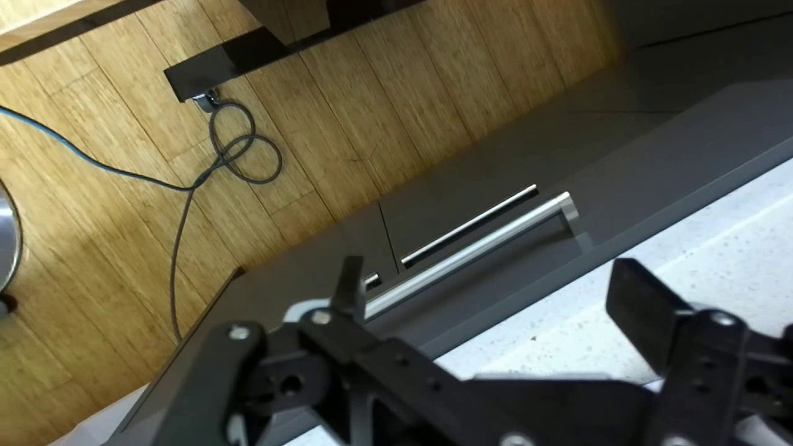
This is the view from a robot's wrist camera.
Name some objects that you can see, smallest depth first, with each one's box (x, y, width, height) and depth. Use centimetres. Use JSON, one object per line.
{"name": "dark gray drawer cabinet", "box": [370, 81, 423, 276], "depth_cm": 37.3}
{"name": "dark gray drawer cabinet", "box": [552, 14, 241, 98], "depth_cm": 69.4}
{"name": "dark gray drawer cabinet", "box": [381, 110, 294, 161], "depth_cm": 72.3}
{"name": "dark gray drawer cabinet", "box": [121, 203, 275, 224], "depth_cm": 80.6}
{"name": "round metal trash can", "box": [0, 181, 22, 136], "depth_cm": 111.7}
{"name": "black cable", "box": [0, 101, 283, 241], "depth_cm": 112.1}

